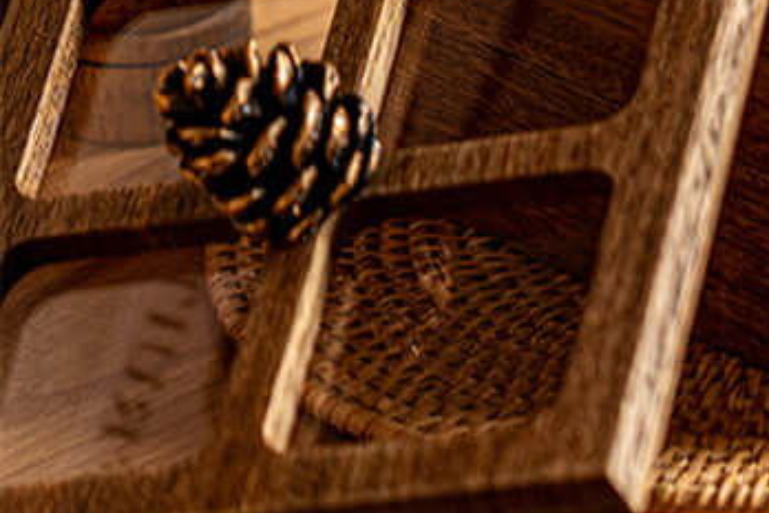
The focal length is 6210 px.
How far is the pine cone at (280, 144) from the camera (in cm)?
165.7
